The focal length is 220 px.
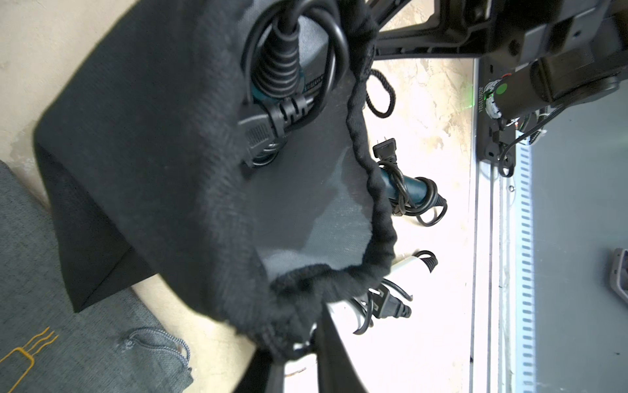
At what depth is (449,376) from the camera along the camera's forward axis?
10.96 inches

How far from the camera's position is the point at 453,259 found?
1.002ft

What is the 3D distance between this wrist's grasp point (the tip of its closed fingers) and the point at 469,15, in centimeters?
17.1

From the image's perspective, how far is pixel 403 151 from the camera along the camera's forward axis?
1.014 ft

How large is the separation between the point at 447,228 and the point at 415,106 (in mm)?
171

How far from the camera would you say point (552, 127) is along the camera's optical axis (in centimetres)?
39.4

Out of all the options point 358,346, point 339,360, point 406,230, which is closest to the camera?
point 339,360

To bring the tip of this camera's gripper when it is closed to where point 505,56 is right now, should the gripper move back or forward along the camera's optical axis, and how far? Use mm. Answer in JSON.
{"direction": "forward", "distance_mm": 24}

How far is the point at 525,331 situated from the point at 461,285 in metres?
0.124

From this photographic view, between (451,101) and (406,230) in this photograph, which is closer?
(406,230)

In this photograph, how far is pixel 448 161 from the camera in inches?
12.86

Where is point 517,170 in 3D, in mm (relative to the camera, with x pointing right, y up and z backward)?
(350, 31, -358)

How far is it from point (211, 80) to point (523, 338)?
18.99 inches

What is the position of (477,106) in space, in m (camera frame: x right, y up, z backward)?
(0.284, 0.128, -0.358)

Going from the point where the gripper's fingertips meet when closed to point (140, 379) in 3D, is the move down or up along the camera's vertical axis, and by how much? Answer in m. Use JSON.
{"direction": "down", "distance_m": 0.103}

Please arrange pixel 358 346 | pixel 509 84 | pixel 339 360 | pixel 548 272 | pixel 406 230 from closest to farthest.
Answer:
pixel 339 360 → pixel 358 346 → pixel 406 230 → pixel 509 84 → pixel 548 272

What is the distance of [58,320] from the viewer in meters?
0.186

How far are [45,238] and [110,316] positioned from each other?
0.083 metres

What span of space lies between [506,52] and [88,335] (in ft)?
1.169

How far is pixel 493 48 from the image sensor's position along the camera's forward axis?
12.3 centimetres

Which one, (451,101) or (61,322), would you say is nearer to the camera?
(61,322)

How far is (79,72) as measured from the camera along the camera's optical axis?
7.7 centimetres

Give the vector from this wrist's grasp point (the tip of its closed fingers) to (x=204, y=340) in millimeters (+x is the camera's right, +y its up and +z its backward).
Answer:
(-96, -86, -119)

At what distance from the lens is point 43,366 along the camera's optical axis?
0.587 ft

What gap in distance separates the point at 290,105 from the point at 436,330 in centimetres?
32.8

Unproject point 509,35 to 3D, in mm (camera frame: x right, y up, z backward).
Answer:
(107, 75, -113)

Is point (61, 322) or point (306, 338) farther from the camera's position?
point (61, 322)
